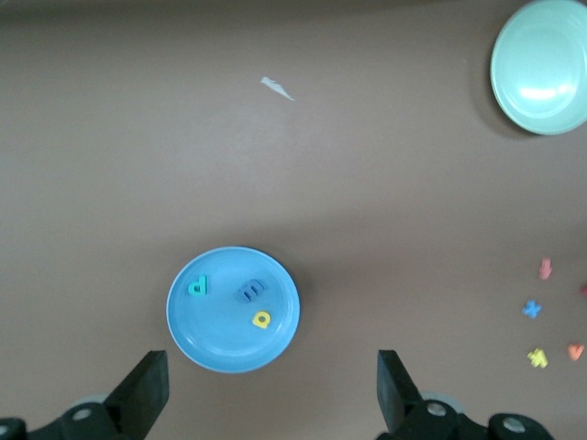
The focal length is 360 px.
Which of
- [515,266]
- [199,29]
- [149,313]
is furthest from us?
[515,266]

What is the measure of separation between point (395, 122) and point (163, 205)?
1.234ft

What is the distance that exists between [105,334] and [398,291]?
18.36 inches

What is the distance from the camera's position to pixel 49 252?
519 millimetres

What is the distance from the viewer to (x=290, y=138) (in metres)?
0.537

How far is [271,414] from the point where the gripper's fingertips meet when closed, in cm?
49.5

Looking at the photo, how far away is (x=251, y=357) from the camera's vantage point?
21.89 inches

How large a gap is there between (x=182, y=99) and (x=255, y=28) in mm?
147

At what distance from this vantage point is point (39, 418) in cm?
54.6

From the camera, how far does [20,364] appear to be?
1.750 feet

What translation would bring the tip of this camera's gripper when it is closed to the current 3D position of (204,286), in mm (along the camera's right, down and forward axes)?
(-129, 33, 376)

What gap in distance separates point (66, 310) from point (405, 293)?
20.90 inches

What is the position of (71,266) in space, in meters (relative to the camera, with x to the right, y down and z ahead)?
(-0.335, 0.063, 0.524)

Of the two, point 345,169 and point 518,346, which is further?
point 518,346

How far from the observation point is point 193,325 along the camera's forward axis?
545mm

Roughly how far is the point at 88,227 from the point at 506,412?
771 millimetres

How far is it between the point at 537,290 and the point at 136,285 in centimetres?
66.9

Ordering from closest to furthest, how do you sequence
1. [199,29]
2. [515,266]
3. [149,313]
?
[199,29], [149,313], [515,266]

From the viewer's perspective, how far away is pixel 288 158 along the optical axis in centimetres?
54.0

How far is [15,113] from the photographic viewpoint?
49.1 centimetres

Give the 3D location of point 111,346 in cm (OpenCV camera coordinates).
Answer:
(-28.6, 18.9, 54.5)

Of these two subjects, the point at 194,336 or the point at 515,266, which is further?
the point at 515,266

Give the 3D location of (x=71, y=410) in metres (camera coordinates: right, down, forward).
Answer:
(-0.067, 0.055, 0.105)

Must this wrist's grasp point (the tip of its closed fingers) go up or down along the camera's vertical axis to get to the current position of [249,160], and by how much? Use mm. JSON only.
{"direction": "up", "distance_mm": 157}

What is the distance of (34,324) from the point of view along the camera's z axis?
52.8cm

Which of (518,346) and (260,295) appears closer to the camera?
(260,295)

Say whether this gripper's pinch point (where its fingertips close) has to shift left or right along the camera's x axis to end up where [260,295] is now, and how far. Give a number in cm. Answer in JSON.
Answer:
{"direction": "left", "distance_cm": 4.5}
